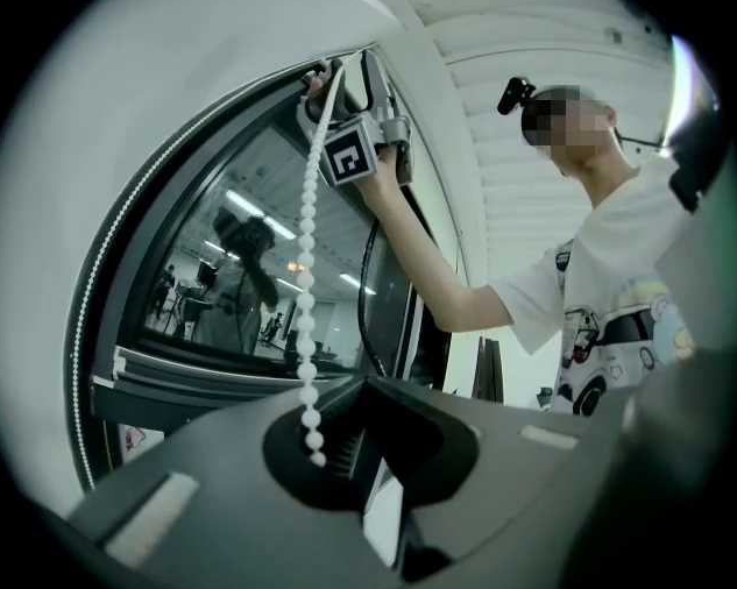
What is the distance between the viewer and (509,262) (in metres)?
2.232

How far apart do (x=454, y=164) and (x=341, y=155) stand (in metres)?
1.322

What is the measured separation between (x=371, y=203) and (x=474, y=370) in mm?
3120

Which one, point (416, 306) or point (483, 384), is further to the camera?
point (483, 384)

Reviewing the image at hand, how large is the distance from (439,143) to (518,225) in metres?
1.435

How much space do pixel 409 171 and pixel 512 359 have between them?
3.316 meters

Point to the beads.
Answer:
(307, 262)

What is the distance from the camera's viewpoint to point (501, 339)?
8.435ft

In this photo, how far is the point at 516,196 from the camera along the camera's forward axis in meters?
1.277

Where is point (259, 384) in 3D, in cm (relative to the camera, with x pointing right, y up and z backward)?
(-16.9, -14.1, -22.9)

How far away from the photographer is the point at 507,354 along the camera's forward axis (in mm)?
2393

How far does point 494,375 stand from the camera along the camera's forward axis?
7.558ft

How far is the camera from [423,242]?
0.243 meters

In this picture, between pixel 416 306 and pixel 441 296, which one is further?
pixel 416 306

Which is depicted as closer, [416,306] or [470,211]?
[416,306]

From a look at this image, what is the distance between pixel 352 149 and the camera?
0.491 feet

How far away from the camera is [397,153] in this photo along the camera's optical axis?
0.684 ft

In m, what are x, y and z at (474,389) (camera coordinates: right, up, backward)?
(1.671, -1.499, -2.343)
